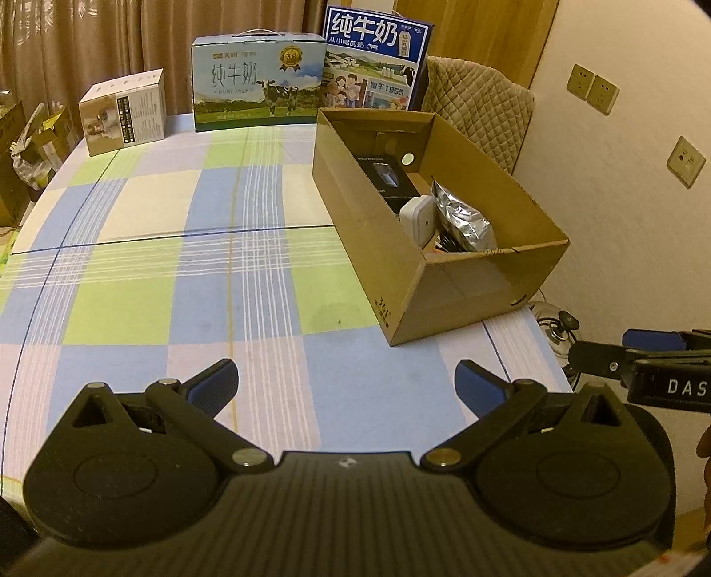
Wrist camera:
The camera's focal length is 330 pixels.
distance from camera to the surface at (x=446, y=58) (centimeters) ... 68
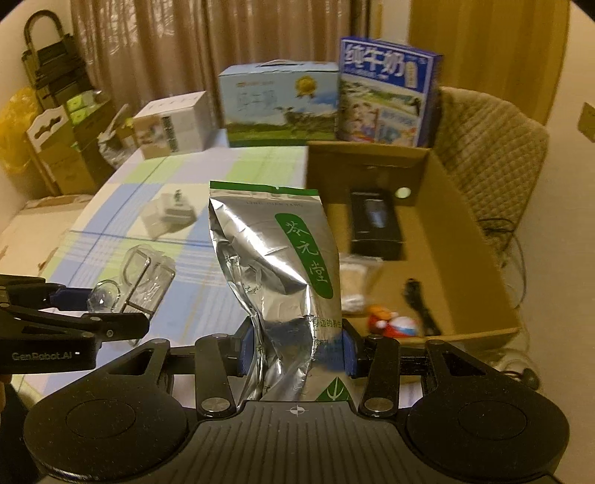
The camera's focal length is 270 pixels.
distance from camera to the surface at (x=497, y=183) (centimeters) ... 65
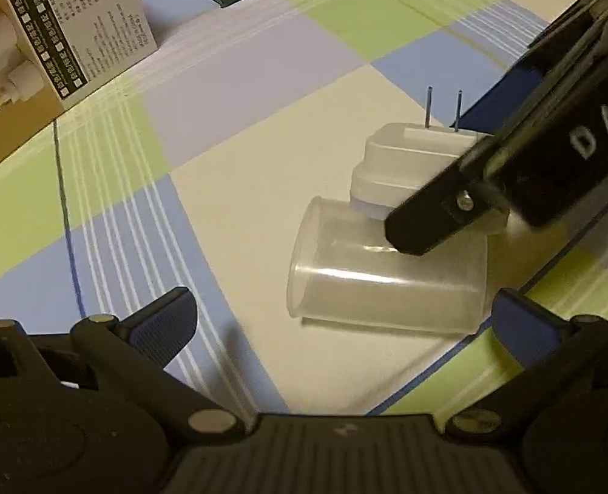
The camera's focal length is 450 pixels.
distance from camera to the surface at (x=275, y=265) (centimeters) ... 20
